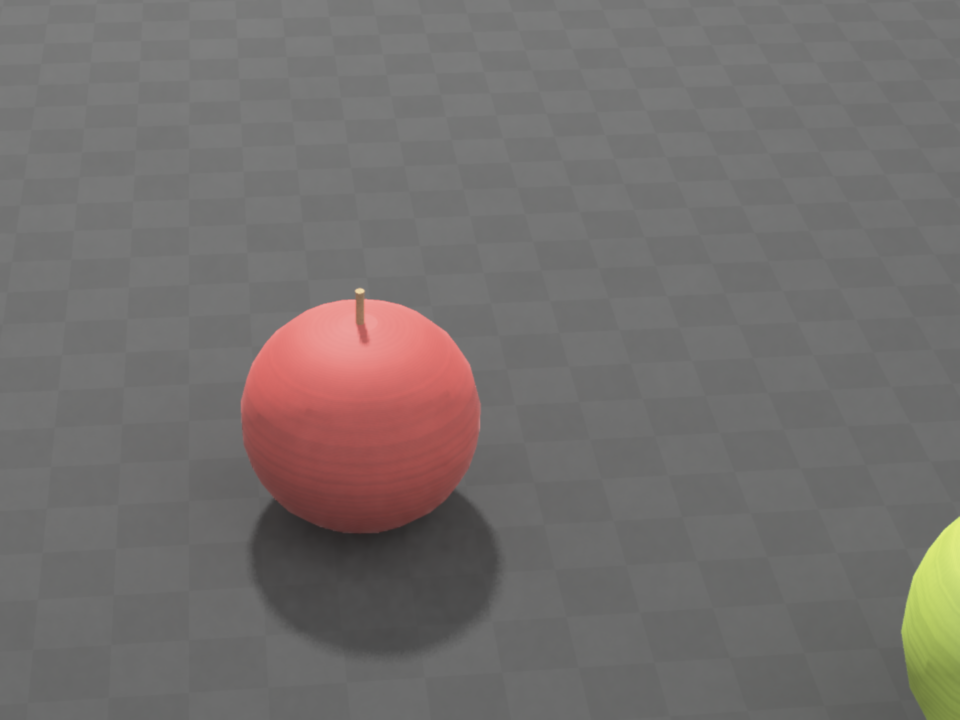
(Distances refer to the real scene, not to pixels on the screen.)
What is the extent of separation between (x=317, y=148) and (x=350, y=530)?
0.827 feet

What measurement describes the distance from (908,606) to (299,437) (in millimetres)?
165

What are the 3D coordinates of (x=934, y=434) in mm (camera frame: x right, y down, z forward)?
(141, 23, 615)

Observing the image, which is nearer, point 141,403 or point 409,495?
point 409,495

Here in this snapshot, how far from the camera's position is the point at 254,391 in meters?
0.544

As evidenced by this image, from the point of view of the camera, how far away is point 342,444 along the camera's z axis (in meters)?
0.528

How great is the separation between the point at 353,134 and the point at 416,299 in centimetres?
12.6

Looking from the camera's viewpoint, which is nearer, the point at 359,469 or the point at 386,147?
the point at 359,469

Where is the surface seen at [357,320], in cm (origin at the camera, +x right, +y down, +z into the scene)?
(-3.4, -1.1, 54.2)

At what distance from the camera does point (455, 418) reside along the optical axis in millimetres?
541

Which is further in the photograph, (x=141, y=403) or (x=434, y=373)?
(x=141, y=403)

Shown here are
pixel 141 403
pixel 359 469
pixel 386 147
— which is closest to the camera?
pixel 359 469

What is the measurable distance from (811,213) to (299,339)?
26.1 cm

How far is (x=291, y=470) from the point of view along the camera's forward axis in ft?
1.758

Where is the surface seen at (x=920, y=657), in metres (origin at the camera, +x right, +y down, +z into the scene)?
(0.105, 0.071, 0.471)

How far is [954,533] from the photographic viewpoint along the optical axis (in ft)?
1.564

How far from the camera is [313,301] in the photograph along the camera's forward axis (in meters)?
0.671

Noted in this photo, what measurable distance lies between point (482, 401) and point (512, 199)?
134 millimetres

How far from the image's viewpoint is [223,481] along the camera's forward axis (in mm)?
585

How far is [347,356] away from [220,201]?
0.212 metres

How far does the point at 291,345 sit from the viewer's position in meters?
0.542

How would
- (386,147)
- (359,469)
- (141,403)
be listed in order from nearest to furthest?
(359,469)
(141,403)
(386,147)

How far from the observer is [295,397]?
20.95 inches
